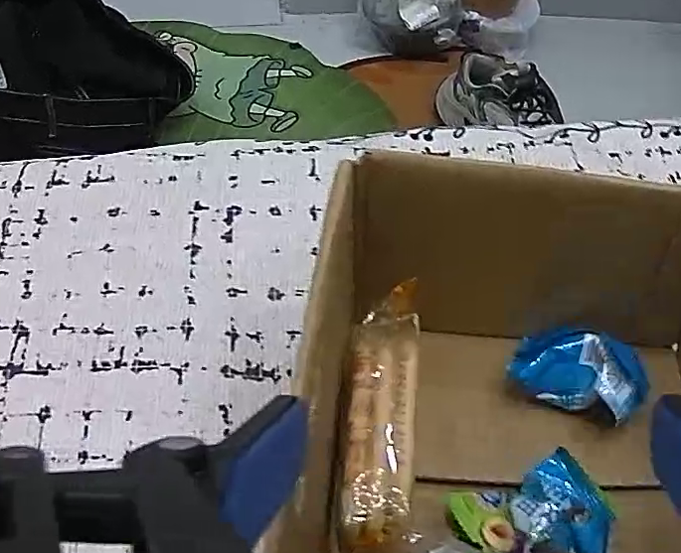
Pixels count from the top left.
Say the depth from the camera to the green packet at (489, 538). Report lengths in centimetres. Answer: ~24.3 centimetres
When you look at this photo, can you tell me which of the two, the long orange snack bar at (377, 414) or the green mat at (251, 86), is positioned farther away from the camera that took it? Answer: the green mat
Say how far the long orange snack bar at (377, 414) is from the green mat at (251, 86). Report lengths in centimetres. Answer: ~97.7 centimetres
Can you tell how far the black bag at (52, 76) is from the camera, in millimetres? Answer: ~878 millimetres
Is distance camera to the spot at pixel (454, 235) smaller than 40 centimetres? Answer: yes
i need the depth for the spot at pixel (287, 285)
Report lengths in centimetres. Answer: ~33.4 centimetres
